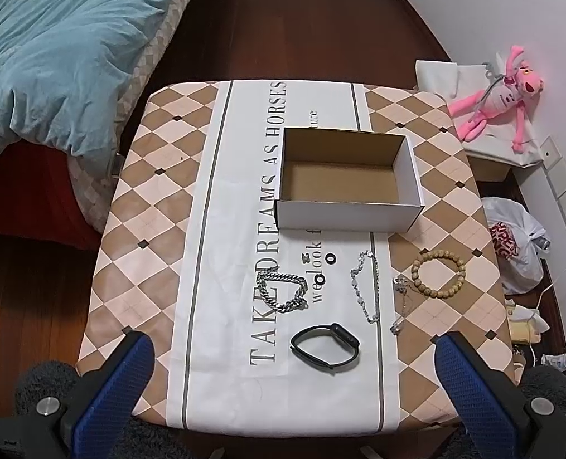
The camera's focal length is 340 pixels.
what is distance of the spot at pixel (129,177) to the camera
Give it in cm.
48.8 centimetres
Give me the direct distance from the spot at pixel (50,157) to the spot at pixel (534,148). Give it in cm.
121.7 centimetres
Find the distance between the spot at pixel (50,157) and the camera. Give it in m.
0.502 metres
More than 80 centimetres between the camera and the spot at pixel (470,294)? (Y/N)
N
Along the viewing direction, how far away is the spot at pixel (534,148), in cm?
80.6 centimetres
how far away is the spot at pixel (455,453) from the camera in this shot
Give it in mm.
307 millimetres
